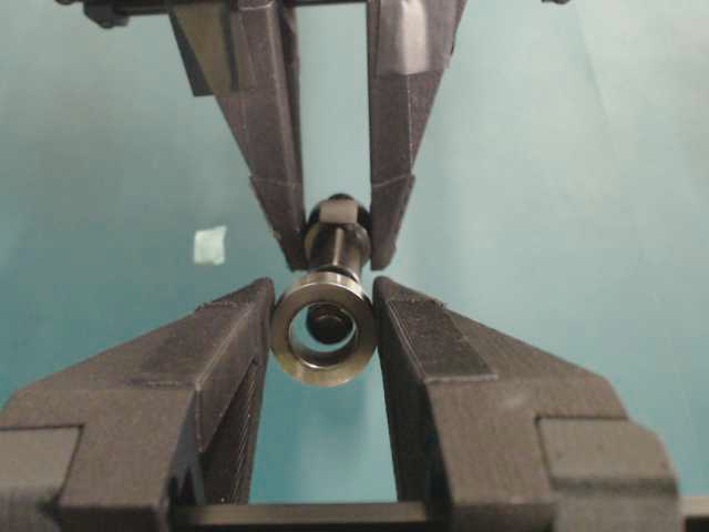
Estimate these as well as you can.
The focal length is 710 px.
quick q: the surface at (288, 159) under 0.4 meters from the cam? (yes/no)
yes
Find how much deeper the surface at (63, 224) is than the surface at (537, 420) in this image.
0.193 meters
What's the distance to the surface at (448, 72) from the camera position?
0.327 meters
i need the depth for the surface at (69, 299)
0.254 meters
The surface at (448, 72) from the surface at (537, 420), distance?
0.274 meters
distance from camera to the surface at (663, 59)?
0.347 meters
